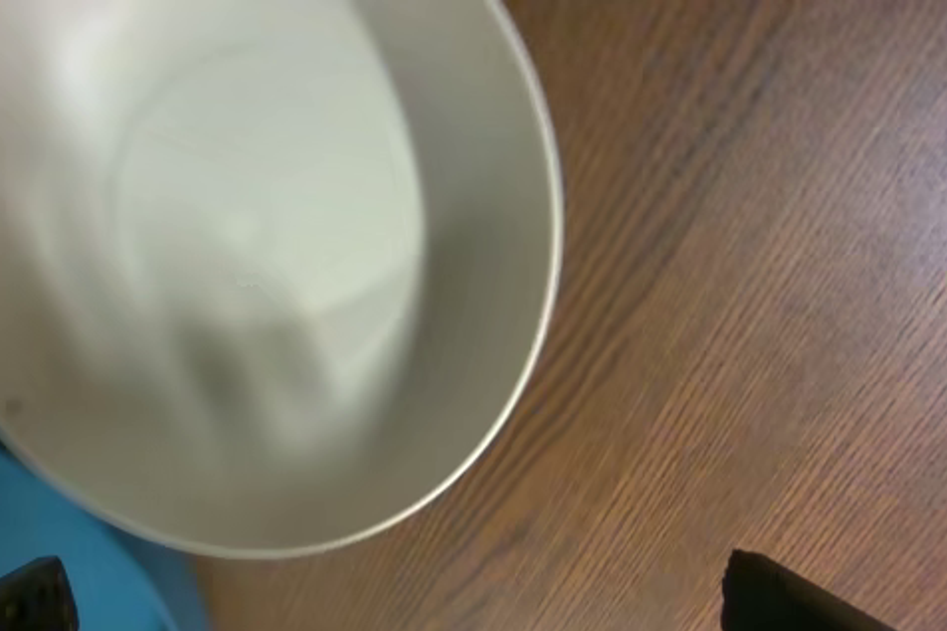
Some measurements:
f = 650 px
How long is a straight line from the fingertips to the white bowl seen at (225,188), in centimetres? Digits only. 16.8
